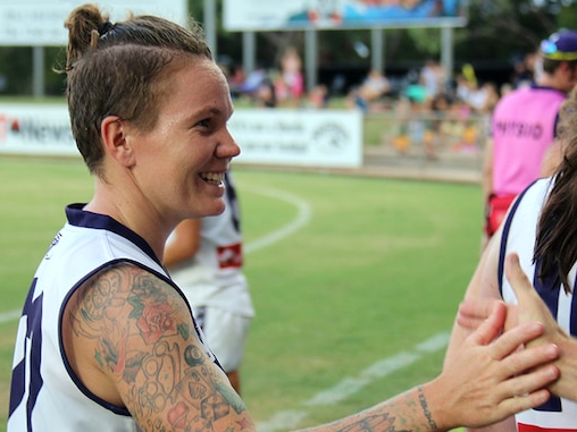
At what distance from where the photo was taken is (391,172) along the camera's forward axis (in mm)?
21352

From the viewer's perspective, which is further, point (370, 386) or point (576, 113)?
point (370, 386)

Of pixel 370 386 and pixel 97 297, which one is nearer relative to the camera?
pixel 97 297

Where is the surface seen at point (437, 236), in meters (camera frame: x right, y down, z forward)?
(1.83, 0.25, 13.08)

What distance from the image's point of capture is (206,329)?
193 inches

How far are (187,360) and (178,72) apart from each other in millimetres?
632

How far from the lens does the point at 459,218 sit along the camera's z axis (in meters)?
14.9

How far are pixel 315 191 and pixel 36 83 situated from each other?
659 inches

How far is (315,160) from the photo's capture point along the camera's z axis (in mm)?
22438

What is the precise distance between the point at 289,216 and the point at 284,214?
122 mm

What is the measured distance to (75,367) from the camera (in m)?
2.11

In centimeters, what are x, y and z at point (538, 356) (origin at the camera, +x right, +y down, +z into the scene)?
(45, 25, 192)

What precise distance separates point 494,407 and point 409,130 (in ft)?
64.0

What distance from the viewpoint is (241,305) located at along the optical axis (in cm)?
500

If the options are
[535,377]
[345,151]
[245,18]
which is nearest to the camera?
[535,377]

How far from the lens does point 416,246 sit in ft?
40.3

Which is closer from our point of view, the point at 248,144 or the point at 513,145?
the point at 513,145

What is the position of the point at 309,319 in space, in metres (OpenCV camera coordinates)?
(0.17, 0.83, 8.61)

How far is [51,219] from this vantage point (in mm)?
14228

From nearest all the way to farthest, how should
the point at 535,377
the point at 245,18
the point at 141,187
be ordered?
the point at 535,377, the point at 141,187, the point at 245,18

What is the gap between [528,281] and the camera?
6.72 feet

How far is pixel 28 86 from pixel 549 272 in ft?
196

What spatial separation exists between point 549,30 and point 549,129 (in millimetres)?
41437
